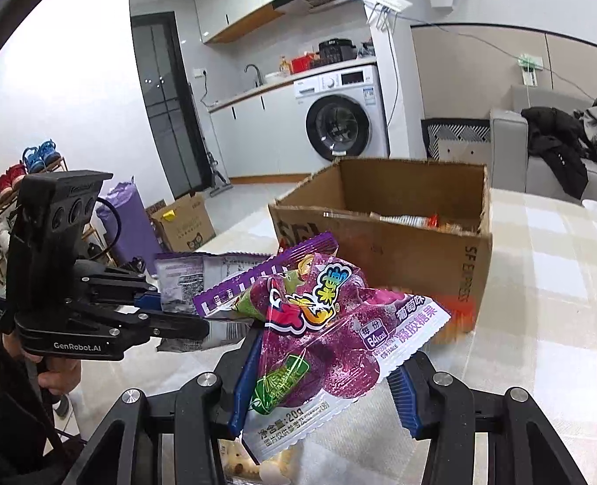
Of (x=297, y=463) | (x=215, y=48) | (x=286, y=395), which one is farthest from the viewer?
(x=215, y=48)

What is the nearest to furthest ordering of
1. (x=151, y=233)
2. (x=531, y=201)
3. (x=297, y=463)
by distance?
(x=297, y=463), (x=531, y=201), (x=151, y=233)

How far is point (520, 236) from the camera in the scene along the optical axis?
295 millimetres

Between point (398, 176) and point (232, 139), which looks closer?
point (398, 176)

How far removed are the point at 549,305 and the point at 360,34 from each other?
2362mm

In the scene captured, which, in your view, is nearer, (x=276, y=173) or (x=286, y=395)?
(x=286, y=395)

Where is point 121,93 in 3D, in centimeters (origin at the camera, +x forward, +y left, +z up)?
(138.8, 128.6, 107.9)

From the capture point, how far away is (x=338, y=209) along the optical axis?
380mm

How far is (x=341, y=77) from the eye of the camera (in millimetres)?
1664

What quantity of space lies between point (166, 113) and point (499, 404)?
307.9 cm

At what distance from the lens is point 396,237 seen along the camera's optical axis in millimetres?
197

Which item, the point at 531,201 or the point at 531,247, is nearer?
the point at 531,247

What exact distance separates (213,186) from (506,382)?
10.334 ft

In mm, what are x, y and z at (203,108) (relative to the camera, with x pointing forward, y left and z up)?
(2562, 1060, 1470)

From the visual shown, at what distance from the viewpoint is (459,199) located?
289 millimetres

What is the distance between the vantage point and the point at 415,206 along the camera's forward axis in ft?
1.089

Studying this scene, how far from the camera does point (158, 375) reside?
248 mm

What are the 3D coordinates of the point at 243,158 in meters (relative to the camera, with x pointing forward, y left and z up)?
(2.725, 0.592, 0.894)

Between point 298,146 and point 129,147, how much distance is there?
1390 mm

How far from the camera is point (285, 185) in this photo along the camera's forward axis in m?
2.532

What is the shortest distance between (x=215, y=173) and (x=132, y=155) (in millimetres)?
1376

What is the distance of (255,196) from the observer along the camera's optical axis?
96.37 inches

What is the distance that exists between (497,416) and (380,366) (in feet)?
0.152
